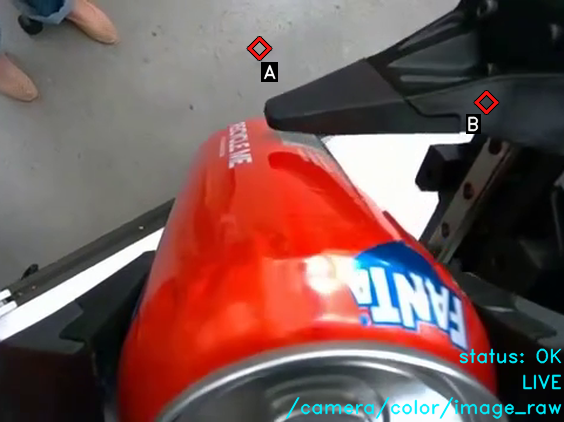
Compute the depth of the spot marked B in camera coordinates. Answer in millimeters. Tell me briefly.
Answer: Around 111 mm.
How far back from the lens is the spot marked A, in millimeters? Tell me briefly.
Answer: Somewhere near 1261 mm.
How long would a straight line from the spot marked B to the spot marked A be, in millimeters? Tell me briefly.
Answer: ~1267 mm
